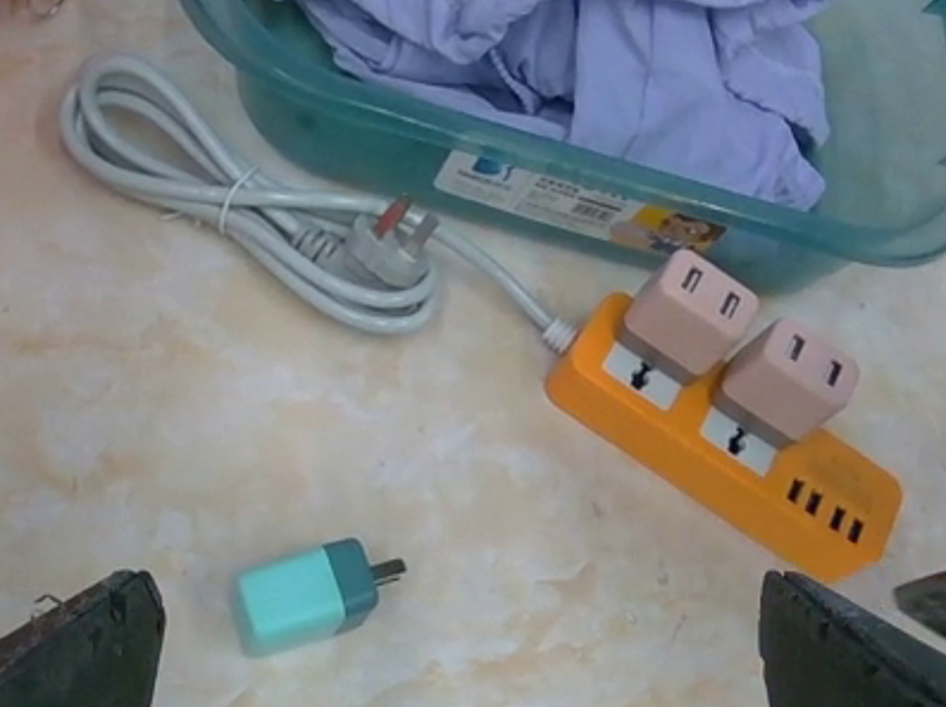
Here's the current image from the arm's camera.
(1) Suppose I rotate this shot 90° counterclockwise to make it portrait. Will the orange plastic power strip sit higher or lower in the frame than the plug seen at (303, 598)?
A: higher
B: lower
Solution: A
(2) A bar sliding in from the right side of the image would reach which one last, the orange plastic power strip or the plug?
A: the plug
B: the orange plastic power strip
Solution: A
